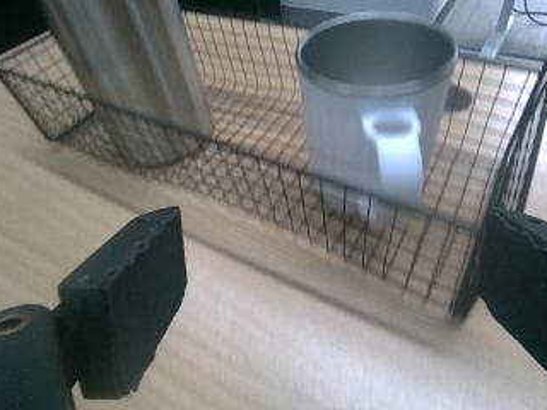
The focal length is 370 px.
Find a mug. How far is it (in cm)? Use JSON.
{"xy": [373, 103], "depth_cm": 17.6}
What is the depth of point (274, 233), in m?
0.256
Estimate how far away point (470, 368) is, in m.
0.189
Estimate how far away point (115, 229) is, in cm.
27.0
